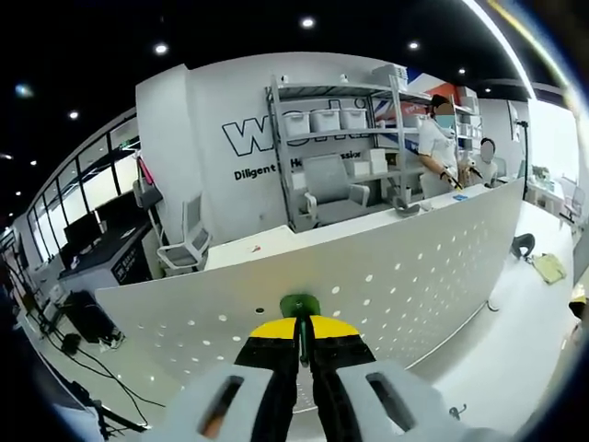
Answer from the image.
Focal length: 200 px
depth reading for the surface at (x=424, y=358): 0.29m.
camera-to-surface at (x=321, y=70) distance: 2.05m.
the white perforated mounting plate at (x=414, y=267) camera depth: 0.14m.
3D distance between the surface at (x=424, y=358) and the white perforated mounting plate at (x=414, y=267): 0.35m.
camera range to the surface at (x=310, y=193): 2.11m.
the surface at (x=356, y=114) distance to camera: 1.81m.
